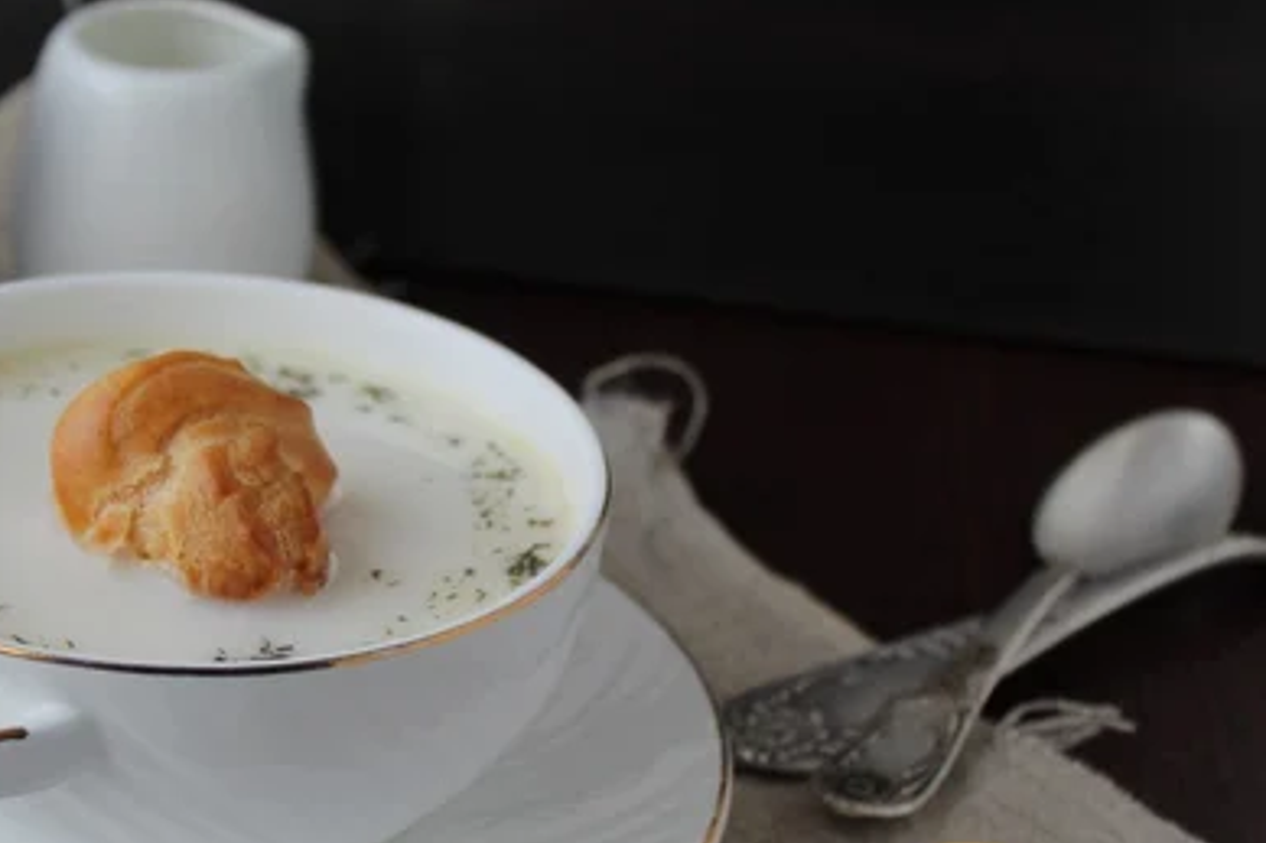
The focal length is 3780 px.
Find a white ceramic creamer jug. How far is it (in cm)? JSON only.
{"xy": [167, 141], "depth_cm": 74.8}
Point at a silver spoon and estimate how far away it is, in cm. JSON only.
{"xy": [1072, 545], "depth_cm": 68.2}
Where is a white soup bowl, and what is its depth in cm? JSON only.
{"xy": [161, 724], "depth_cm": 53.0}
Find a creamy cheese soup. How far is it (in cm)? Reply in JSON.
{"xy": [50, 590], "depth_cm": 56.1}
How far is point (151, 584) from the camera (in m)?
0.562
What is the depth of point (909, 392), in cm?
77.8
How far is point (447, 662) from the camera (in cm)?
54.0
